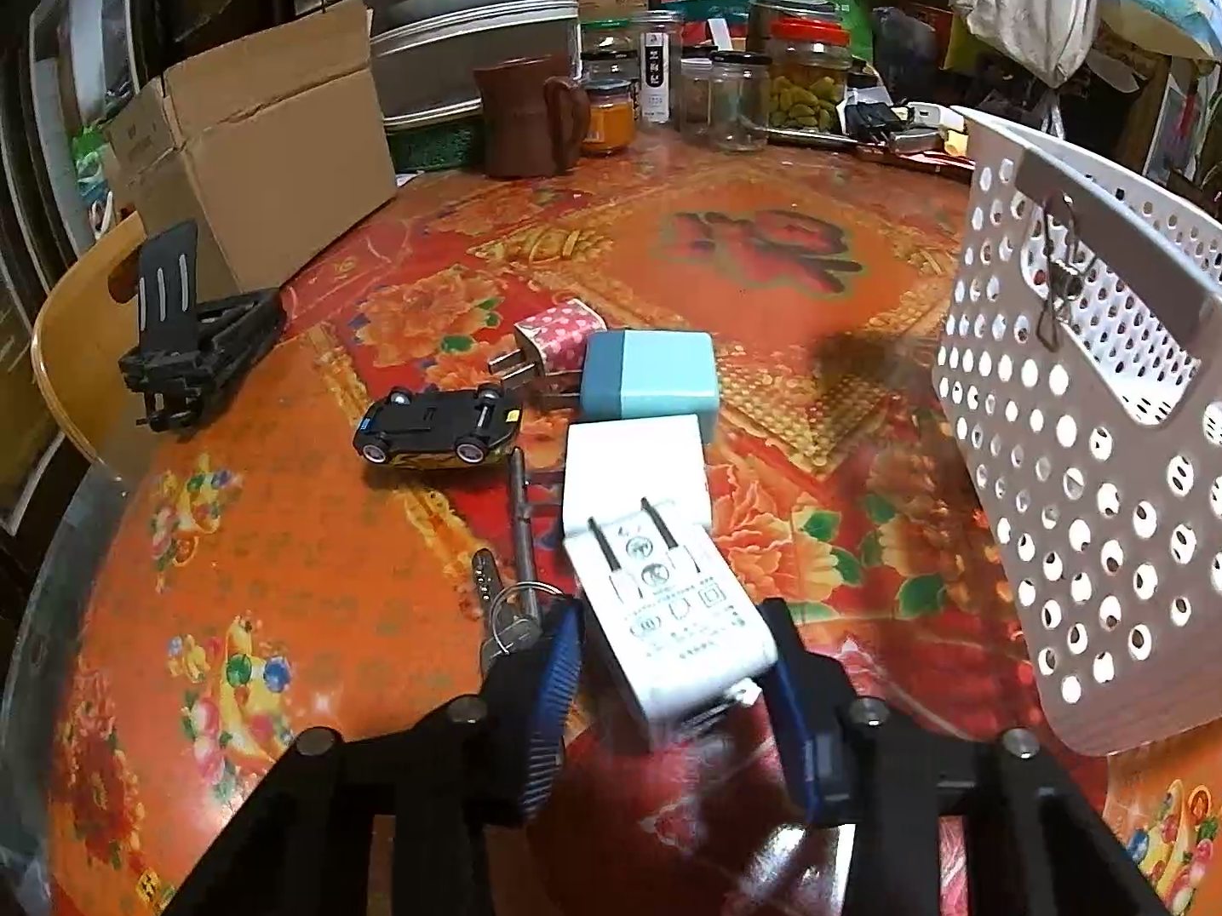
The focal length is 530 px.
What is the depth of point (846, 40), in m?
0.404
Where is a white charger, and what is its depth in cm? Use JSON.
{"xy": [683, 636], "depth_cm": 9.6}
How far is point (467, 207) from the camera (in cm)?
36.9
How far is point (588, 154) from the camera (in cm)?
44.1
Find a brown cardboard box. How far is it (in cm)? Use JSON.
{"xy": [277, 186], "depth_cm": 26.2}
